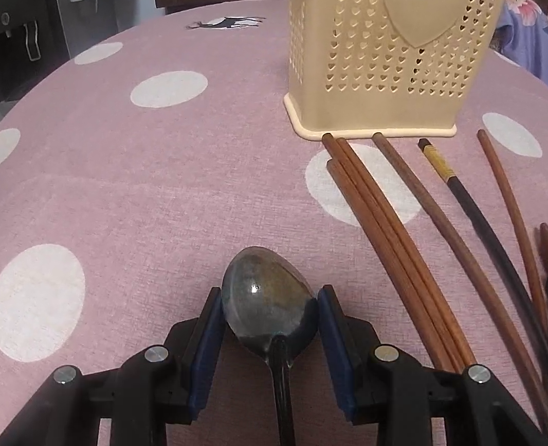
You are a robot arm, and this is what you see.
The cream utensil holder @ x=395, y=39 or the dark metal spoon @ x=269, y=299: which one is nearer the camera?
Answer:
The dark metal spoon.
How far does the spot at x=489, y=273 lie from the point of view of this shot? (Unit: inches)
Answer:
5.5 inches.
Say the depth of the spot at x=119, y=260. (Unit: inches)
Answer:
5.6 inches.
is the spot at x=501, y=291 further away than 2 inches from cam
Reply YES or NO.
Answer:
YES.
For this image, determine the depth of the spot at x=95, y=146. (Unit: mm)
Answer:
199 millimeters.
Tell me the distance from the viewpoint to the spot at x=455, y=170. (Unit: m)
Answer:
0.187 meters.
